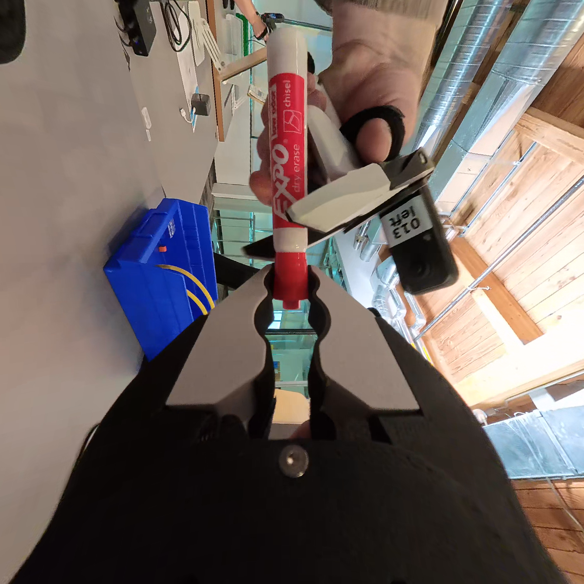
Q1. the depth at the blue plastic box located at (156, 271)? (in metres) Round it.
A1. Close to 0.32 m.

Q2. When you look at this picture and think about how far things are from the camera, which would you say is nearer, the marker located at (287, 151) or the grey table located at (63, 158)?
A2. It looks like the marker is nearer.

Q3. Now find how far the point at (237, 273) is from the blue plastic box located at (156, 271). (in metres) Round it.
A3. I'd say 0.97 m.

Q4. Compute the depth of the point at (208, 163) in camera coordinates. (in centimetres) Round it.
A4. I'd say 128 cm.

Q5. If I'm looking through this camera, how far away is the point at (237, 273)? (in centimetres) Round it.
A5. It's roughly 127 cm from the lens.

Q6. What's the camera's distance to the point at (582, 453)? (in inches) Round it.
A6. The depth is 49 in.

